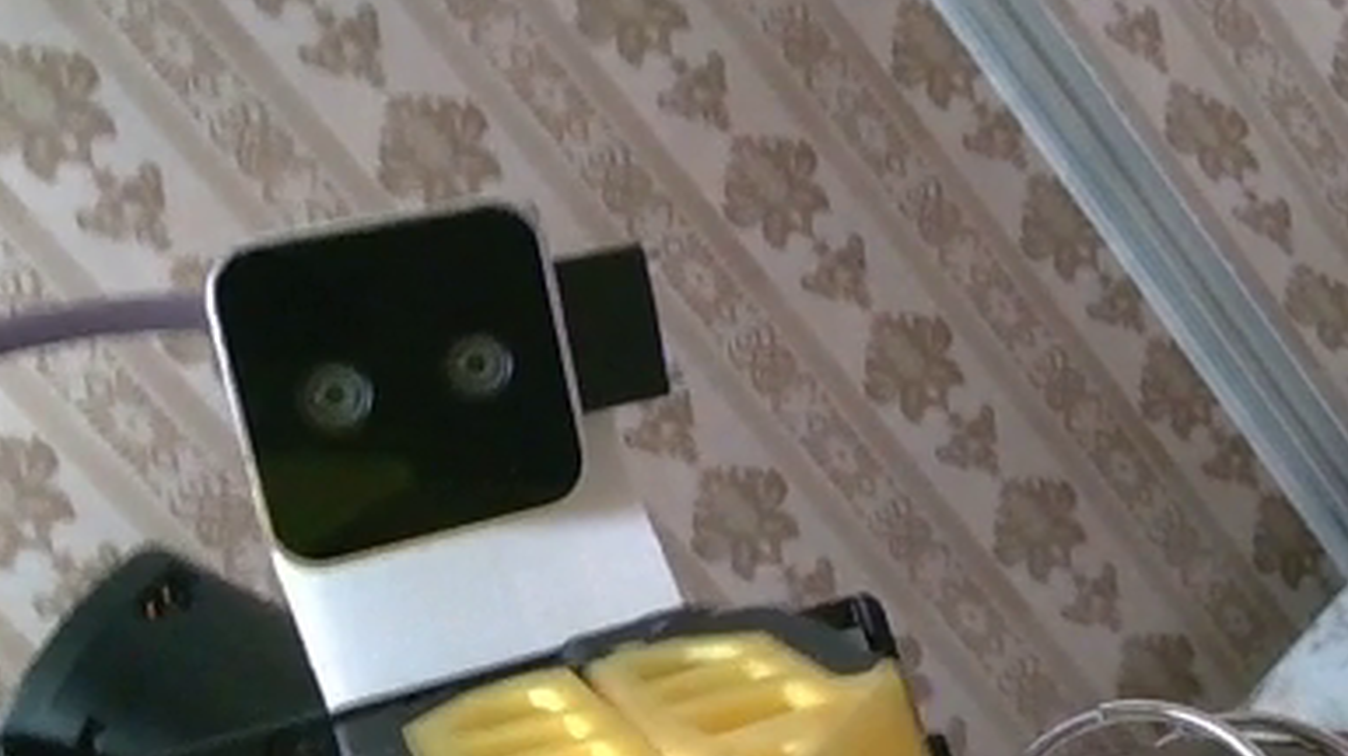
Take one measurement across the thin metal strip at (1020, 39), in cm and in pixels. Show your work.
Physical span ≈ 5.4 cm
Endpoints: (980, 69), (1054, 16)
Span in the image = √((1054 − 980)² + (69 − 16)²) = 91 px
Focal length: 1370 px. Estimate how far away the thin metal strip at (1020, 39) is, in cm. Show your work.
Distance from the camera = focal length × physical span / span in the image = 1370 × 5.4 / 91 = 81.3 cm
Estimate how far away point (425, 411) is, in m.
0.18
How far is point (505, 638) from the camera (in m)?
0.18
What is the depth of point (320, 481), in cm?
17.5
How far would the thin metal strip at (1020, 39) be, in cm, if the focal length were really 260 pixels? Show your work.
Distance from the camera = focal length × physical span / span in the image = 260 × 5.4 / 91 = 15.4 cm
